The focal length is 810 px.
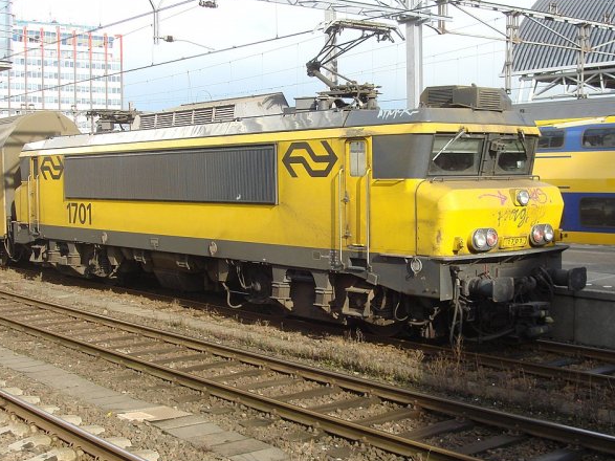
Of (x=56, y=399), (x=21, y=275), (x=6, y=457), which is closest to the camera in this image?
(x=6, y=457)

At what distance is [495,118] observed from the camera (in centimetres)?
1121

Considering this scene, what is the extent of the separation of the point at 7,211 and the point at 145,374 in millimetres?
11281

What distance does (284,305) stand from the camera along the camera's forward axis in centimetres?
1231

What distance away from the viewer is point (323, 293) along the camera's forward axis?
11.5m

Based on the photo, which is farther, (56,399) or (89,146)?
(89,146)

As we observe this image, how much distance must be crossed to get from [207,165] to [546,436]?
7.82 m

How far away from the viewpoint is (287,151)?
11913 millimetres

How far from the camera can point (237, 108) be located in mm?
13447

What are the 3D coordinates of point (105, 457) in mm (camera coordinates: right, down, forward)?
(-1716, 1927, 6896)

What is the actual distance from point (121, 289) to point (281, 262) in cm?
675

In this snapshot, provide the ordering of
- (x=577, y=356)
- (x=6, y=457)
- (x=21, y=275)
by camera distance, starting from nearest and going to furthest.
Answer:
1. (x=6, y=457)
2. (x=577, y=356)
3. (x=21, y=275)

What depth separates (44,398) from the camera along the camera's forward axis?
9044 millimetres

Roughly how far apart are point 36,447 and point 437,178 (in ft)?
19.1

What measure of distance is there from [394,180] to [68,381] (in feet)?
15.8

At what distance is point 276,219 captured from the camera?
12.2m

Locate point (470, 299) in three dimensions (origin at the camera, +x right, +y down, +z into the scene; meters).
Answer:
(2.13, 0.90, 10.47)

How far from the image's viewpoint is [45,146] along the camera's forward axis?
18.5 meters

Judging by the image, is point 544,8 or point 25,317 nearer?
point 25,317

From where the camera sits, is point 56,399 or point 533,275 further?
point 533,275

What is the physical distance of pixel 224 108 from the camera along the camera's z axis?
13.7 meters

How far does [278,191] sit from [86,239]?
648cm

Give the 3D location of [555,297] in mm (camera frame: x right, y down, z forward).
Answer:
(3889, 1042, 12520)
